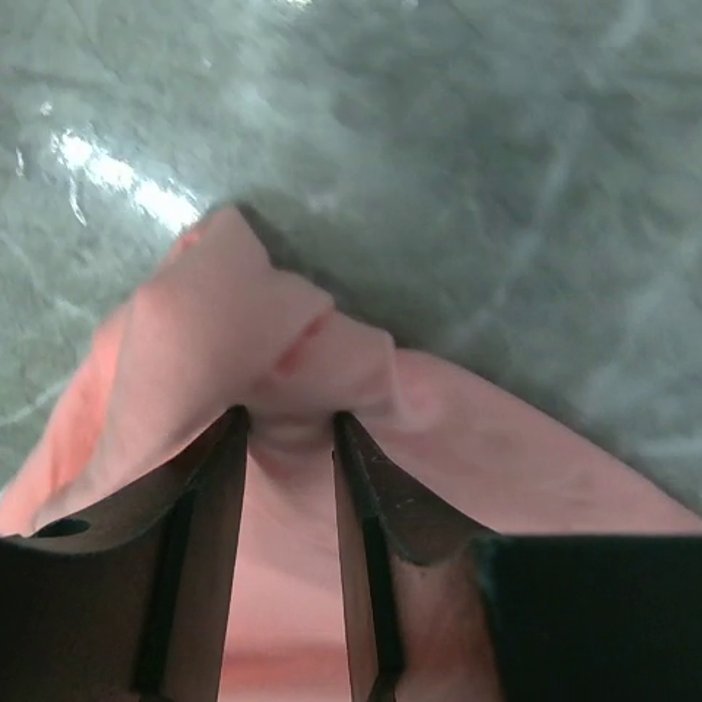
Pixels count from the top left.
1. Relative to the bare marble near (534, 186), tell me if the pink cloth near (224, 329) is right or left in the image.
Left.
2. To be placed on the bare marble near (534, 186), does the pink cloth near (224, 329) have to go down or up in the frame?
Up.
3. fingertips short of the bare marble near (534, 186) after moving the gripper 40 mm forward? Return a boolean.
False
